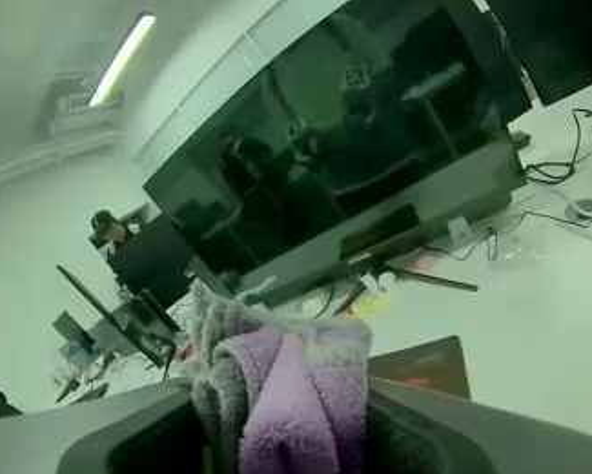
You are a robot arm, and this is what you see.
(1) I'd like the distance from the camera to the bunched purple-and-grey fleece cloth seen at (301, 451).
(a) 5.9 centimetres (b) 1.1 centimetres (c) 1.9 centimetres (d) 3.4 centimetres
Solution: a
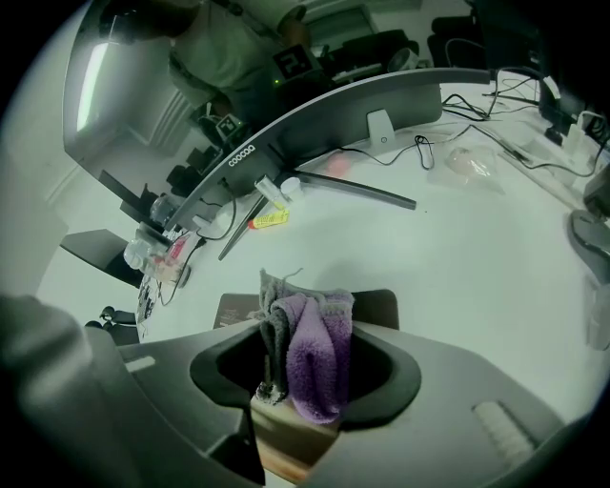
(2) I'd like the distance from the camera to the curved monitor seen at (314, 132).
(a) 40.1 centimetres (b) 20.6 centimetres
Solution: b
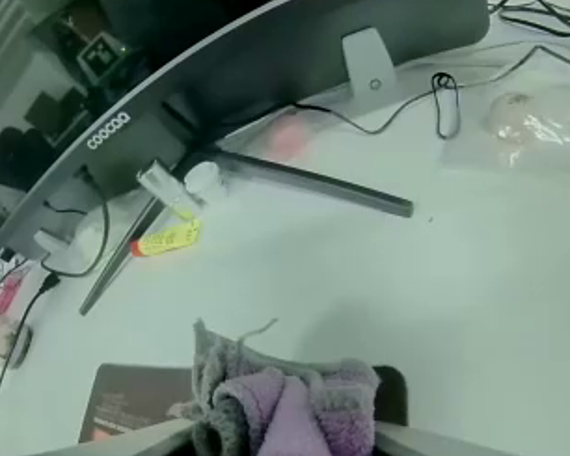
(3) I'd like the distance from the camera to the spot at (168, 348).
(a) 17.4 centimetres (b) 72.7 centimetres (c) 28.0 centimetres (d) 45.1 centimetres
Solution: a
